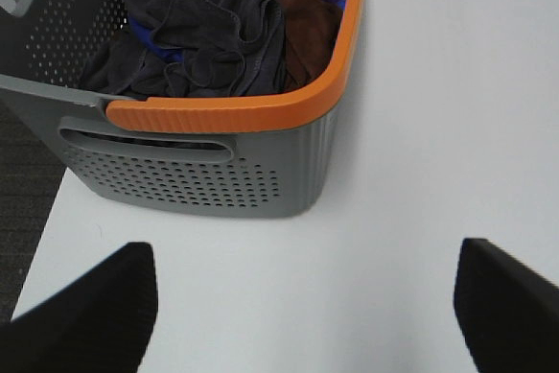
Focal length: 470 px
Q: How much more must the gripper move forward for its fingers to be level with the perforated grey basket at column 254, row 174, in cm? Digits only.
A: 22.9
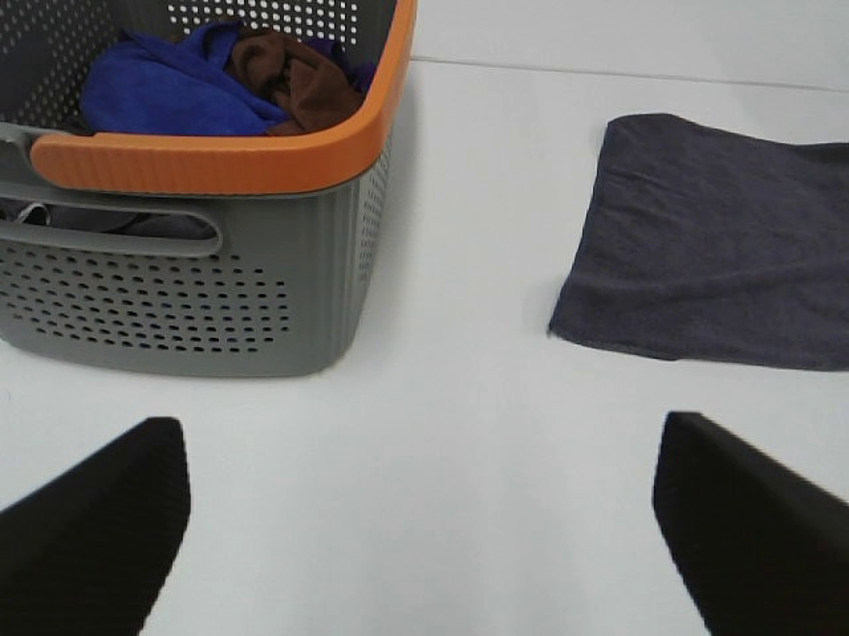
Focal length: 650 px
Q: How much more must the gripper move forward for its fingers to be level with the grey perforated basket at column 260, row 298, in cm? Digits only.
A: 23.0
